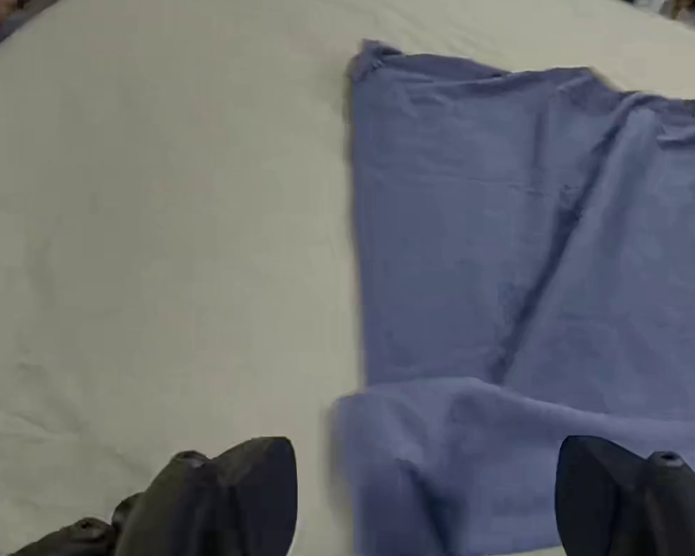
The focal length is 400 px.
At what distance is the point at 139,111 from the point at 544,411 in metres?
0.38

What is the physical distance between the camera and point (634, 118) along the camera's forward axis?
1.108 ft

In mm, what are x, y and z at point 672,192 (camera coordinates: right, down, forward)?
(307, -82, 292)

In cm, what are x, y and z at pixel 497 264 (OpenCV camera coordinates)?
(9.4, -0.8, 24.1)

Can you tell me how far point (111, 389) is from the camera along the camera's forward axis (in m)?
0.19

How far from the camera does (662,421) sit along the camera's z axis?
0.599 feet

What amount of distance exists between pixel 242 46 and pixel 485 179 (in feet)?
0.95

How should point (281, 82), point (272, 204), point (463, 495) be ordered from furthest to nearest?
1. point (281, 82)
2. point (272, 204)
3. point (463, 495)

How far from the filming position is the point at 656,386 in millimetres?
195

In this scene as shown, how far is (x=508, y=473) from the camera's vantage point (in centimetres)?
17.4

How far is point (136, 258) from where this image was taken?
0.766 feet

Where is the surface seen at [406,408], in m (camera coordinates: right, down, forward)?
(0.028, 0.066, 0.193)

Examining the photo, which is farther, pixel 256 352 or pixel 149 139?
pixel 149 139

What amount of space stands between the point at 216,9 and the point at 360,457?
1.715ft

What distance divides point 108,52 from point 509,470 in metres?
0.54

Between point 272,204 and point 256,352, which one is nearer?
point 256,352

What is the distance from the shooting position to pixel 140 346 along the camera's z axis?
20.6cm

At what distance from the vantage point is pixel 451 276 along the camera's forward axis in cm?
23.5

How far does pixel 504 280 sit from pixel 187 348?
0.621 feet

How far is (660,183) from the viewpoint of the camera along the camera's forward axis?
0.978 ft

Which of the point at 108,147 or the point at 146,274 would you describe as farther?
the point at 108,147

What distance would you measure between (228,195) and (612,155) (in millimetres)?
332

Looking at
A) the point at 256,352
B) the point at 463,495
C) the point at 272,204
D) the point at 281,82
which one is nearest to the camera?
the point at 463,495
